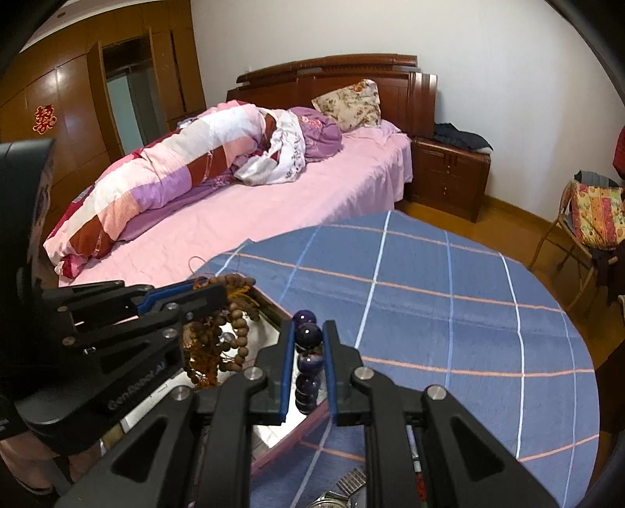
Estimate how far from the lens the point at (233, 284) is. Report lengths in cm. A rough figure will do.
20
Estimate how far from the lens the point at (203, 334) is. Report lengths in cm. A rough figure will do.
15
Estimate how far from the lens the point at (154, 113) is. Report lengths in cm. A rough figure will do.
198
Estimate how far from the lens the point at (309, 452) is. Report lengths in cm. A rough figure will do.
14
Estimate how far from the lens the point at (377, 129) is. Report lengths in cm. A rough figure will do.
124
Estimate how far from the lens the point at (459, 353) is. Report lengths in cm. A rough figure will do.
18
